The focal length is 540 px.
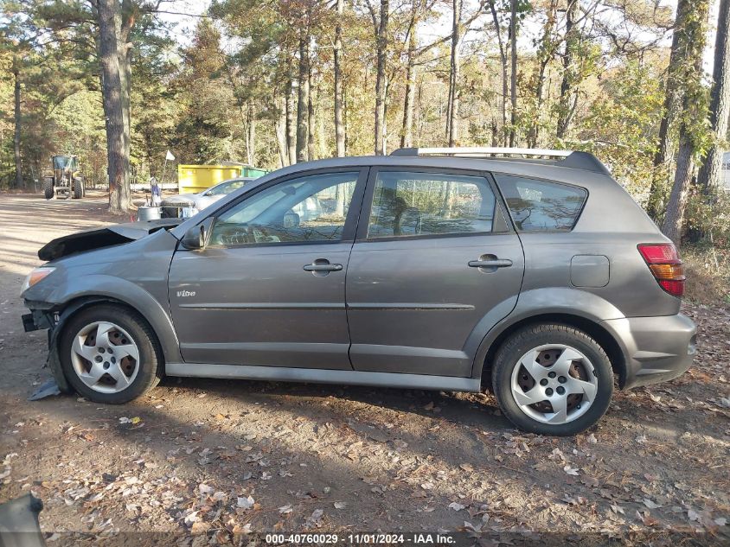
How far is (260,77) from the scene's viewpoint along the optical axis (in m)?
31.7

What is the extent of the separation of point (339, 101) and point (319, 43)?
8.75 ft

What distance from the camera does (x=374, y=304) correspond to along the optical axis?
3664 millimetres

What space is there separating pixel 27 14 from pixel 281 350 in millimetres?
30357

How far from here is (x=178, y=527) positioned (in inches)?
108

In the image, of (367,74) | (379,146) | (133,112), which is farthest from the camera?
(133,112)

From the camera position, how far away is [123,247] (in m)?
4.14

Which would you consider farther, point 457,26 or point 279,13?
point 279,13

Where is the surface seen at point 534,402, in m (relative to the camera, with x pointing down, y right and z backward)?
(0.85, 1.13, -3.60)

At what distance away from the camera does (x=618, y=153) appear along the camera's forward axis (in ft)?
34.2

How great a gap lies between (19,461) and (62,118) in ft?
146

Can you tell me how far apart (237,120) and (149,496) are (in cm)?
4507

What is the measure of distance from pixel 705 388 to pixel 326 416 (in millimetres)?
3206

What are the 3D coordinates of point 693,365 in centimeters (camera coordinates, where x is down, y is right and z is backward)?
(87, 308, -509)

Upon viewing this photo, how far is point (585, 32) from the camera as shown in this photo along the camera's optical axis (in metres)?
11.3

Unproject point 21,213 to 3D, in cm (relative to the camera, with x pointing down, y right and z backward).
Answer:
(-248, -1406, -2219)

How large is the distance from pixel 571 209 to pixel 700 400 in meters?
2.05

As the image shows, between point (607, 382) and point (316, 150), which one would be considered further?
point (316, 150)

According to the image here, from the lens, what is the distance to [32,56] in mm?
34015

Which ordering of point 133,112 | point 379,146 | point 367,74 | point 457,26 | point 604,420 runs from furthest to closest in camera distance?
point 133,112 > point 367,74 > point 379,146 > point 457,26 > point 604,420

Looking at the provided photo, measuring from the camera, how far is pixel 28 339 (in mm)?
5685

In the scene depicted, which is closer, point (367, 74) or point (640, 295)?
point (640, 295)

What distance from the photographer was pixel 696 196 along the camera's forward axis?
9825 millimetres
